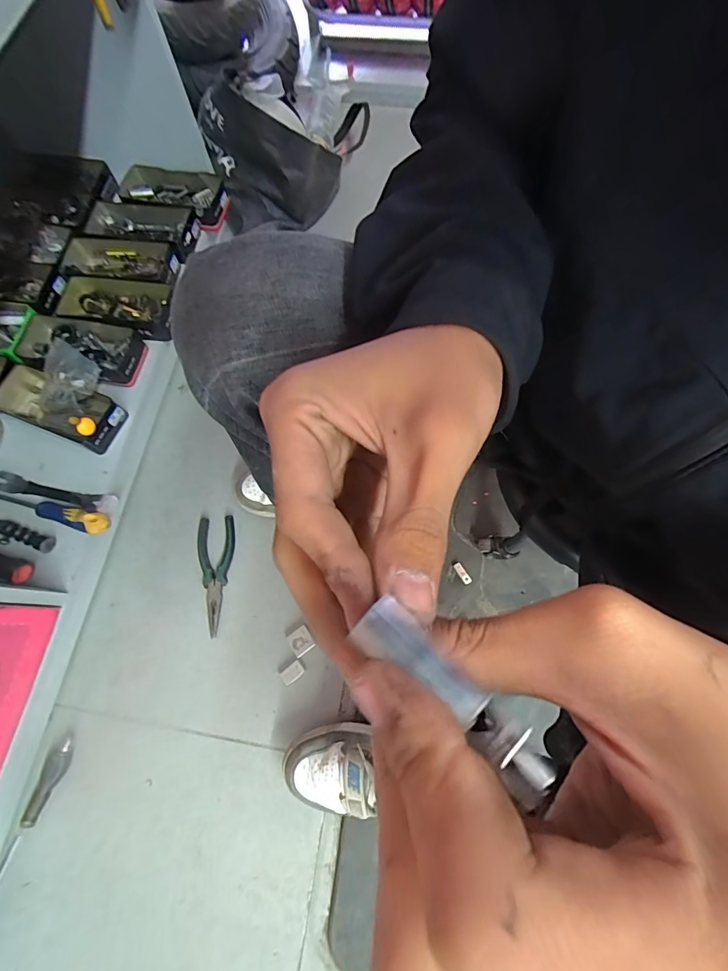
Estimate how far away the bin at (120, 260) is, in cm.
78.7
